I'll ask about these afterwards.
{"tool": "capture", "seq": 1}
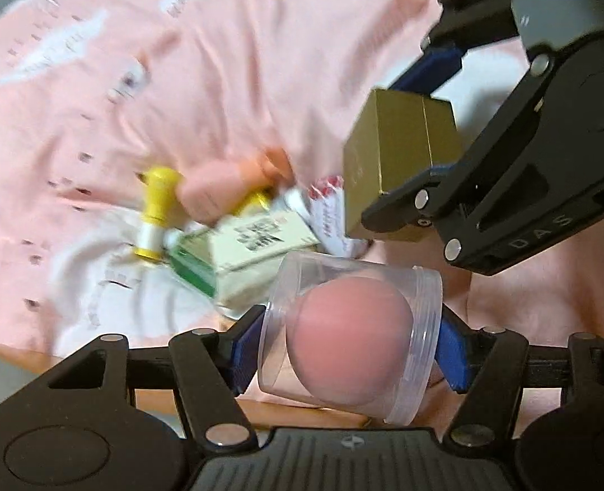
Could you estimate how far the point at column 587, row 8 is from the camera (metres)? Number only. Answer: 0.076
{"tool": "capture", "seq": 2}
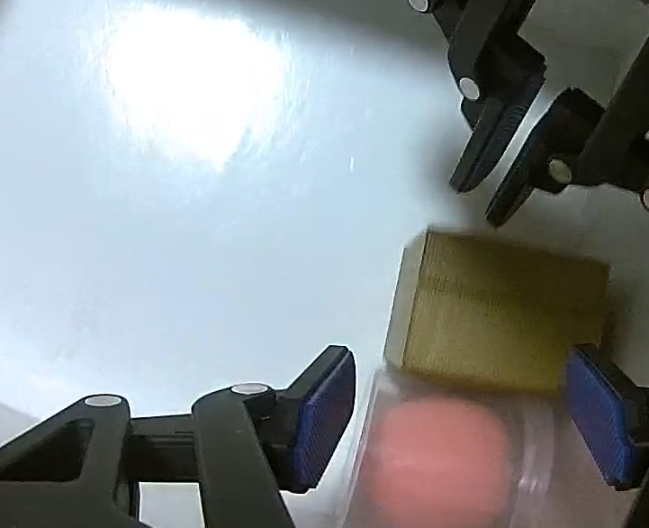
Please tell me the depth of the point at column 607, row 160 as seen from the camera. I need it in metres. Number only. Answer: 0.134
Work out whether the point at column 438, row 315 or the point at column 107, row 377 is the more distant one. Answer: point at column 107, row 377
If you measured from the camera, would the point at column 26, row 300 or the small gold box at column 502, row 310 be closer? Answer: small gold box at column 502, row 310
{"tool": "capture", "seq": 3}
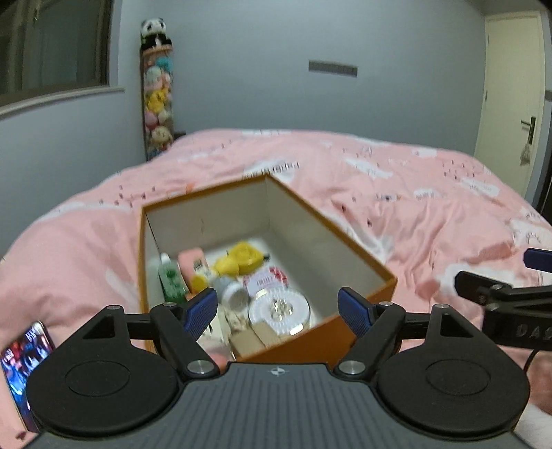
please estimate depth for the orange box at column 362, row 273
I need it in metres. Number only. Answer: 0.248
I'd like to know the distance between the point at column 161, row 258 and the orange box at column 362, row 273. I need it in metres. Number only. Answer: 0.306
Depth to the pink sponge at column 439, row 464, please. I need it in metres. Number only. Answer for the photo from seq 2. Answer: 0.204
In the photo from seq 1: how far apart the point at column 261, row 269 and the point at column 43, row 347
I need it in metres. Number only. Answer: 0.229
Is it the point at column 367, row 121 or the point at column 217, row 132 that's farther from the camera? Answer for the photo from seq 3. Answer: point at column 367, row 121
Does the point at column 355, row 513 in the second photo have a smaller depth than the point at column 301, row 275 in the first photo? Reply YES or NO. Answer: NO.
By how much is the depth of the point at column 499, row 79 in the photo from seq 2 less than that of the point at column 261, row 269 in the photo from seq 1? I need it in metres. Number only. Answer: 0.091
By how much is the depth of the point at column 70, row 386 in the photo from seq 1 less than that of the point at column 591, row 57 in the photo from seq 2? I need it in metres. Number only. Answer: 0.156
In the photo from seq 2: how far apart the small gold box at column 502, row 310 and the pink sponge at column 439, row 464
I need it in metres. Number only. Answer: 0.055
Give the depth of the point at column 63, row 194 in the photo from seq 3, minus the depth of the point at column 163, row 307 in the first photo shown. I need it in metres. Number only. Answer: 0.779
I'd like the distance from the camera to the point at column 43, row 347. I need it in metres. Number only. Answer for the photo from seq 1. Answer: 0.308
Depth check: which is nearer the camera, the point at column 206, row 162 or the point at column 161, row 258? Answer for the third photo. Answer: point at column 161, row 258
